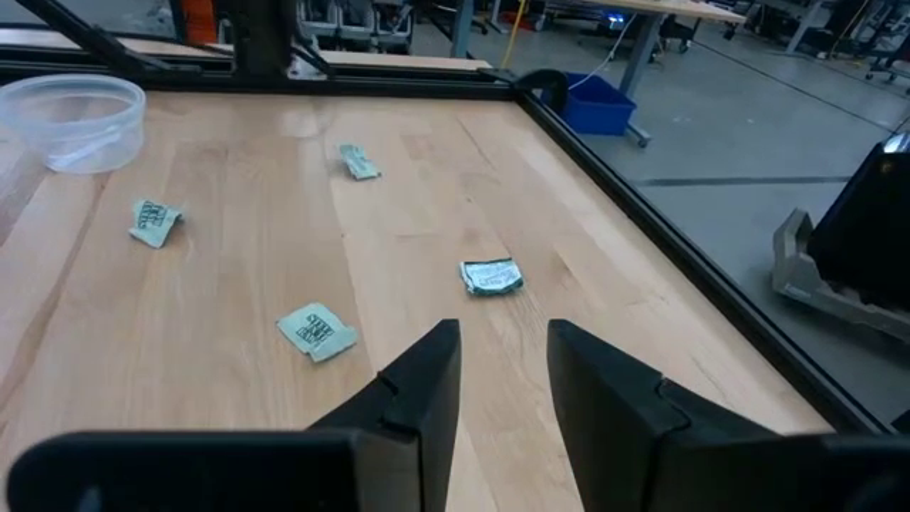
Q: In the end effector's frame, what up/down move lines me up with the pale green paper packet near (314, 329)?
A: The gripper should go 0.095 meters down.
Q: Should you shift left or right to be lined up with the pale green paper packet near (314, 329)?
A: Left, I think.
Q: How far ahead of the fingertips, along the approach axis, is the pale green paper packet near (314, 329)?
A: Roughly 0.175 meters ahead of the tips.
